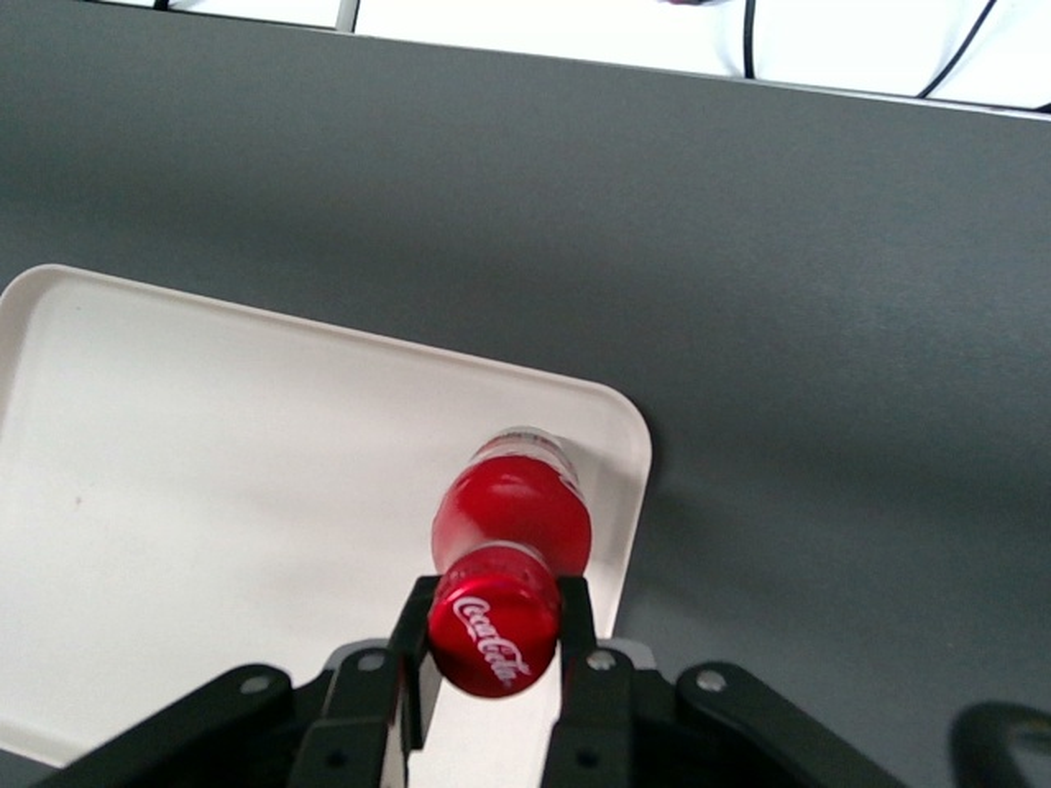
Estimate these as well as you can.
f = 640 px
1. Test: the cap width greater than 5 centimeters?
No.
2. Estimate the distance from the camera to the cap. Give it in cm. Leave out the unit.
12.0
